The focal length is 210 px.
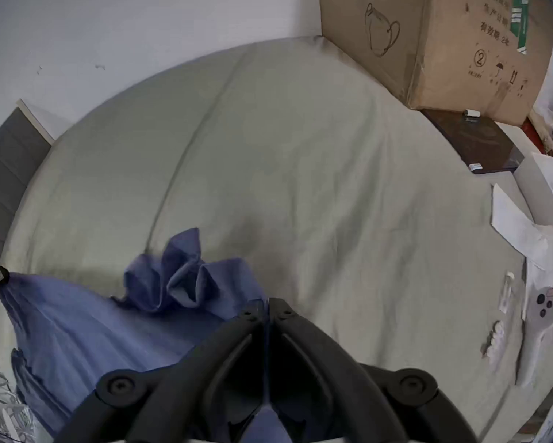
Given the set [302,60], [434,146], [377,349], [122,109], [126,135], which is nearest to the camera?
[377,349]

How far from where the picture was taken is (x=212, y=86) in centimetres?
40.7

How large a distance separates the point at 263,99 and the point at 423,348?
0.43 metres

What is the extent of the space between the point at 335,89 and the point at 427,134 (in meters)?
0.19

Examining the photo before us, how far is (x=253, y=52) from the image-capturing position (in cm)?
51.1

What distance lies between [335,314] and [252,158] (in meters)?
0.21

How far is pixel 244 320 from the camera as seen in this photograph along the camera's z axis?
0.08 m

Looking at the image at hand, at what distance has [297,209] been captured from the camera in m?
0.22

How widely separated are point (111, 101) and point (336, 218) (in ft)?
3.20

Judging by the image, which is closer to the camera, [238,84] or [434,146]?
[434,146]

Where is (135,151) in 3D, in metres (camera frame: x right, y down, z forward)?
(-0.274, -0.136, 0.326)

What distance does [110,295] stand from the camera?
0.643 feet

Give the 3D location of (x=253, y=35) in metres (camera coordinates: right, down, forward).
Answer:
(-0.075, -0.695, 0.564)

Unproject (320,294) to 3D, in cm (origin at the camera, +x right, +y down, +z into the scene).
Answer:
(4.0, 6.6, 17.9)

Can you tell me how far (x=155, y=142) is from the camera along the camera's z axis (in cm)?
32.8

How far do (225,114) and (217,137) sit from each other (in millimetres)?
65

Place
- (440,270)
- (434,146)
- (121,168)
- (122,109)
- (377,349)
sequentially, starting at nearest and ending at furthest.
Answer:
(377,349), (440,270), (434,146), (121,168), (122,109)

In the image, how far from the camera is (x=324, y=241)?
7.92 inches

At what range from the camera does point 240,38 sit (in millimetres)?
568

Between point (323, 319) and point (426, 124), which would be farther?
point (426, 124)

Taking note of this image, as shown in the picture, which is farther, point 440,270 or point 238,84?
point 238,84

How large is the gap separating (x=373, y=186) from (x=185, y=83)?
55.3cm

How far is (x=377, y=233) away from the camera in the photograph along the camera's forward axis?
0.649 ft
